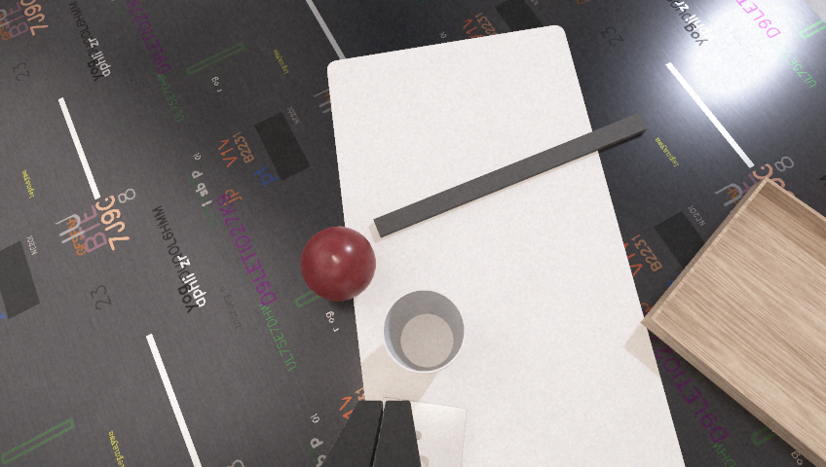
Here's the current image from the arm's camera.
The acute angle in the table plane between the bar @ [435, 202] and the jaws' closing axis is 22°.
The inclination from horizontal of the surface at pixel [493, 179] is 0°.
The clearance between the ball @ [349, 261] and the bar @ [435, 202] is 1.8 centimetres.
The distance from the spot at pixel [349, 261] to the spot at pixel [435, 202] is 9.9 centimetres.
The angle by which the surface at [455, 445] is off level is 0°.
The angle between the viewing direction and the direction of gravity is 17°.
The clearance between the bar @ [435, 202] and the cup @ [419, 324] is 7.0 centimetres.
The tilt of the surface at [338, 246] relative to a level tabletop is 16°.
